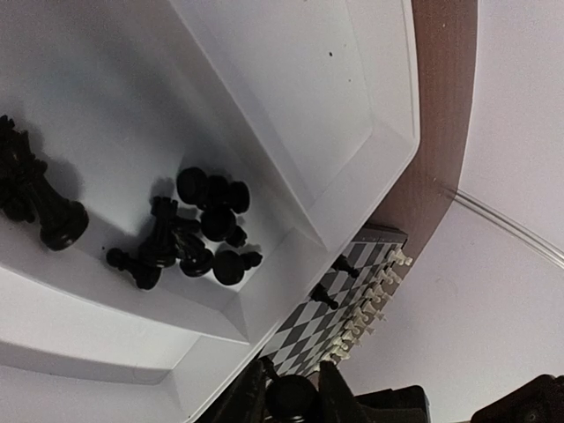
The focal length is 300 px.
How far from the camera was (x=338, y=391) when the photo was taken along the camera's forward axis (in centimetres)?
7.0

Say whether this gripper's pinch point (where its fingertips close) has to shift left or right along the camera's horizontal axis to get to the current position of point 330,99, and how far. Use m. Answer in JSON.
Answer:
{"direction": "right", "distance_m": 0.023}

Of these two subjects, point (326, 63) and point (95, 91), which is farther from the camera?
point (326, 63)

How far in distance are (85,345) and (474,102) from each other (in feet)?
2.080

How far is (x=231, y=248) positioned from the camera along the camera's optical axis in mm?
169

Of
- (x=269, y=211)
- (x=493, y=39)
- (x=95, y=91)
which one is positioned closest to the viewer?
(x=95, y=91)

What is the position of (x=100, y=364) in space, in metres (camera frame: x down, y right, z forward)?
(0.082, -0.109, 0.135)

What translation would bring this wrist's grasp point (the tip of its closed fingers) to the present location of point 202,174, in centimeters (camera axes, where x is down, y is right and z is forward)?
(-7.3, -3.8, 2.6)

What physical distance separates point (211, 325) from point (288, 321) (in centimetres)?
11.1

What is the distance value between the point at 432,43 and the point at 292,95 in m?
0.192

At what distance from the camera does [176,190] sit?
0.123 metres

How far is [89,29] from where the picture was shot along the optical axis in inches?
2.53

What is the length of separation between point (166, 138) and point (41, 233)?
5.9 centimetres

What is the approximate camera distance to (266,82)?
127 mm

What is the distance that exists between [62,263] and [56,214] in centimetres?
2.0

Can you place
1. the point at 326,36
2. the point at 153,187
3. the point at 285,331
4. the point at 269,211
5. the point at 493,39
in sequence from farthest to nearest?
the point at 493,39 > the point at 285,331 > the point at 269,211 > the point at 326,36 > the point at 153,187

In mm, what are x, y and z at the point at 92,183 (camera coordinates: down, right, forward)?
(-14, -73, 93)

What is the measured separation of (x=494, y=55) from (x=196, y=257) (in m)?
0.507

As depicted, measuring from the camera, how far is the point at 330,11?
12.7cm

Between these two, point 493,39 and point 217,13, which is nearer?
point 217,13

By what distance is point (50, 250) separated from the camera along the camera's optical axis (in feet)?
0.267

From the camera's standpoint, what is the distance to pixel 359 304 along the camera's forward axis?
1.396 ft

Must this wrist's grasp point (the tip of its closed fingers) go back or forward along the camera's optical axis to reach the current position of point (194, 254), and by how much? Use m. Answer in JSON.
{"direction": "forward", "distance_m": 0.042}

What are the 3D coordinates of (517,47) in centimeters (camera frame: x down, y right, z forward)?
(-26.3, 34.1, 29.9)

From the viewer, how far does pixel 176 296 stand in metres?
0.153

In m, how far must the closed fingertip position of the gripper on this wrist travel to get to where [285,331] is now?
0.179

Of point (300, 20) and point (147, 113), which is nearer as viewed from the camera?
point (147, 113)
